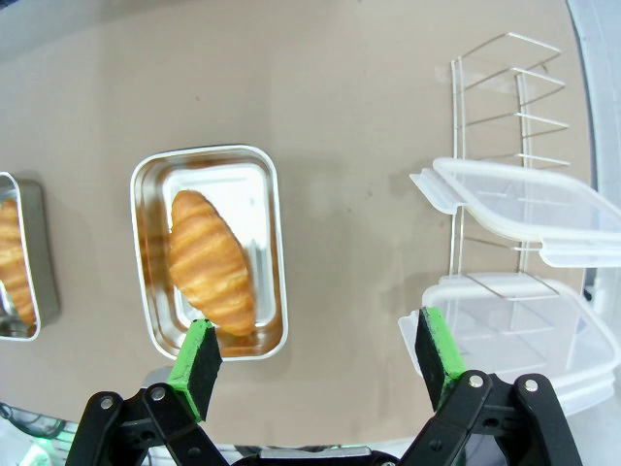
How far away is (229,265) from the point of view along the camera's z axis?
303mm

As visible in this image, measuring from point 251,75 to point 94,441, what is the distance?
0.327m

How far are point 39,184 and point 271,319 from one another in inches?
12.20

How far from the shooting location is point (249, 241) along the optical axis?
33.7 cm

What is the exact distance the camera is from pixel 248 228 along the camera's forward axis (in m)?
0.335

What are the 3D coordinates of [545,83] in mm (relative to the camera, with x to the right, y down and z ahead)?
(284, -189, 329)

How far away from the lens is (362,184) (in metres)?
0.337

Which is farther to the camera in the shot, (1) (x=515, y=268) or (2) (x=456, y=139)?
(1) (x=515, y=268)

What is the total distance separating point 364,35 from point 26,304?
469mm

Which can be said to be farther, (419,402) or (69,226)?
(419,402)

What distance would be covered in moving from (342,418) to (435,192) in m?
0.284

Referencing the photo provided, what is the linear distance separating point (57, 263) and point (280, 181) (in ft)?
0.897

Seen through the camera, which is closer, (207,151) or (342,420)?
(207,151)

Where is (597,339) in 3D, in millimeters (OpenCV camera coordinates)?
(271, 94, 245)

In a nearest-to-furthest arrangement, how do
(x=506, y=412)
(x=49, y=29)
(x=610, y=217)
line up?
1. (x=506, y=412)
2. (x=610, y=217)
3. (x=49, y=29)

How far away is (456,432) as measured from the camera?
0.070 metres

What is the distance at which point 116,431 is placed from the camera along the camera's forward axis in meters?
0.077

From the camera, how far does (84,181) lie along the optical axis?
320 millimetres

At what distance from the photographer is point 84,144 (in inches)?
12.38

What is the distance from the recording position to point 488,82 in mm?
327

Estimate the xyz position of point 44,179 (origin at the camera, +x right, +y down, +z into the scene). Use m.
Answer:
(-0.303, -0.070, 0.316)

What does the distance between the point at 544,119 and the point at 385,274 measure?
0.873 ft

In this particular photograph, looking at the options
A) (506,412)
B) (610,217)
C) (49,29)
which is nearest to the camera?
(506,412)
